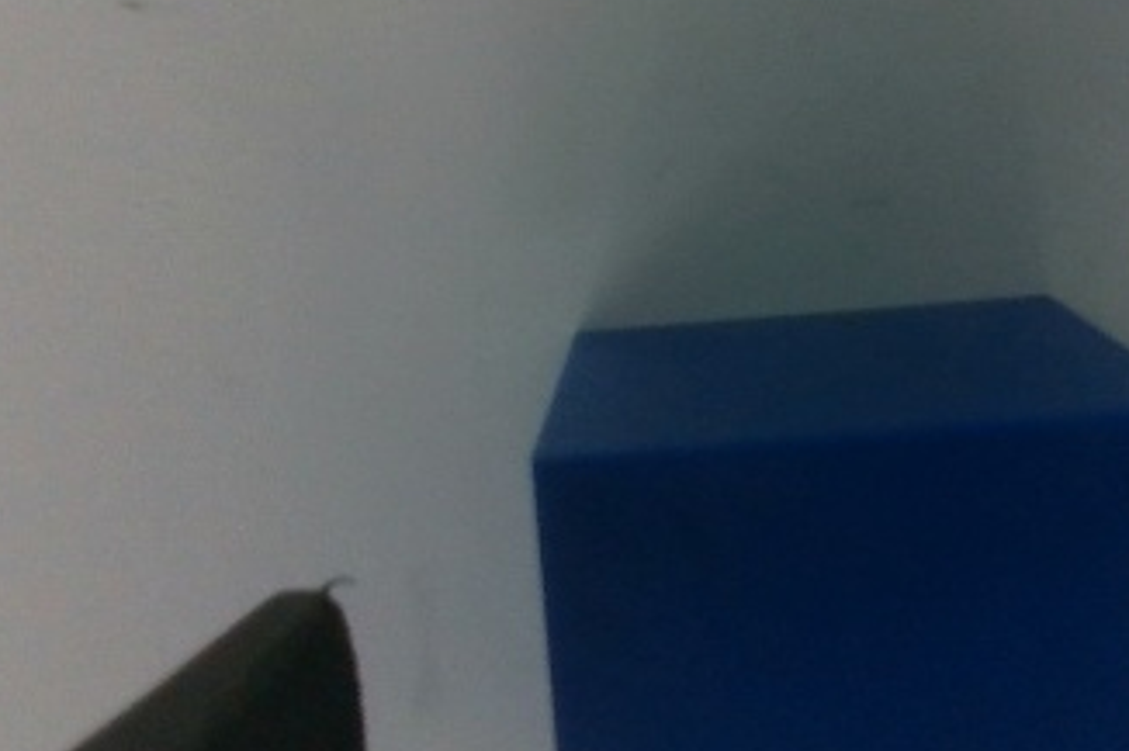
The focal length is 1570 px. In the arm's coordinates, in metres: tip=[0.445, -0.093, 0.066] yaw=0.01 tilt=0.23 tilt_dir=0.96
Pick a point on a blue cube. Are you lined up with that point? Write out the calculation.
Blue cube: pixel (874, 603)
Going straight down, the gripper lands at: (827, 672)
Error right in the picture ≈ 0.003 m
Error up in the picture ≈ 0.005 m
Picture right, in the arm's axes = (cos(yaw), sin(yaw)) = (cos(0.01), sin(0.01)) = (1.000, 0.010)
Picture up, in the arm's axes = (-sin(yaw), cos(yaw)) = (-0.010, 1.000)
Move = error right × picture right + error up × picture up = 0.003 × (1.000, 0.010) + 0.005 × (-0.010, 1.000) = (0.003, 0.005) m
Target = tip + move = (0.445, -0.093) + (0.003, 0.005) = (0.448, -0.088) m
Distance to move = √(0.003² + 0.005²) = 0.006 m
Lined up (within 0.02 m)? 0.006 < 0.02, so yes
